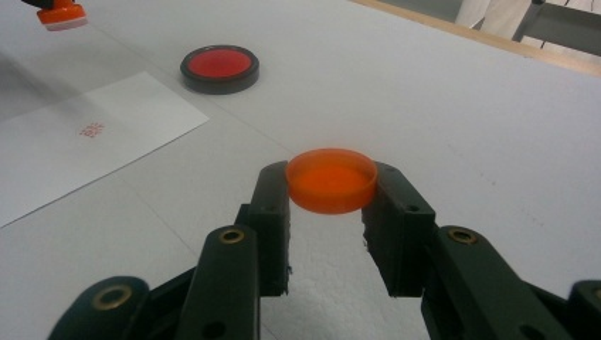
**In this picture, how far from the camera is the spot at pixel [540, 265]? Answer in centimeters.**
16.2 centimeters

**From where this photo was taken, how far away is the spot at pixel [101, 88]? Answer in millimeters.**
259 millimeters

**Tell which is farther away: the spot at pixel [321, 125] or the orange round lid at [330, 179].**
the spot at pixel [321, 125]

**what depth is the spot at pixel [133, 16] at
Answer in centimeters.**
36.9 centimeters

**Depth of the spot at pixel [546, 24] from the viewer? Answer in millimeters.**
1233 millimeters

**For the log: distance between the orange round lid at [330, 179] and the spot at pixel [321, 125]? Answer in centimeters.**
14.1 centimeters

